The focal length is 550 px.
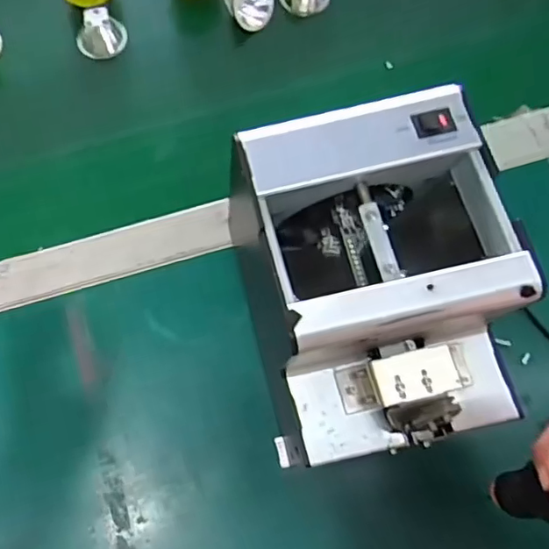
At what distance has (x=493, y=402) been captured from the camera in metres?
0.336

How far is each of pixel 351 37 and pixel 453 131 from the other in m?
0.251

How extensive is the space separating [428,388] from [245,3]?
371mm

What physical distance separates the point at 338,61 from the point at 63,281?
312 millimetres

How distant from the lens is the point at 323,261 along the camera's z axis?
400 millimetres

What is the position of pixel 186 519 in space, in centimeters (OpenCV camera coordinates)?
(-6.3, 17.3, 38.0)

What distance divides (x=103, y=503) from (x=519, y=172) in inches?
16.64

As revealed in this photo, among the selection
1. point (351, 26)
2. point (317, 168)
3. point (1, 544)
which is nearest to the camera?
point (317, 168)

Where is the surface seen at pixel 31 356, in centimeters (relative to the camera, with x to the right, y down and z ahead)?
(-17.9, 6.1, 38.0)

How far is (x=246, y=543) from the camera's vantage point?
14.94 inches

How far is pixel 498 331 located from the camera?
0.432m

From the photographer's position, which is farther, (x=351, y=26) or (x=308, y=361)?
(x=351, y=26)

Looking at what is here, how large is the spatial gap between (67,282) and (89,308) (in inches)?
1.37

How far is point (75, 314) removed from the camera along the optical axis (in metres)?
0.388

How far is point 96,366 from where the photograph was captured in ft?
1.281

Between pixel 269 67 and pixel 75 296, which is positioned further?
pixel 269 67

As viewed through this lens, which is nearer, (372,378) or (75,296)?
(372,378)

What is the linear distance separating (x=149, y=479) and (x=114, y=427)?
45 millimetres

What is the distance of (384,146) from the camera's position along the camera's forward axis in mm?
304

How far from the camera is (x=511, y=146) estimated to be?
48.7 cm

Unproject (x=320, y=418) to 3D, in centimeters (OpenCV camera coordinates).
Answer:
(2.4, 8.2, 32.0)

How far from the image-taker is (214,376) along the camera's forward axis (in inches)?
15.93

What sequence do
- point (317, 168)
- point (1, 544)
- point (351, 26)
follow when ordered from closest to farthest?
point (317, 168)
point (1, 544)
point (351, 26)
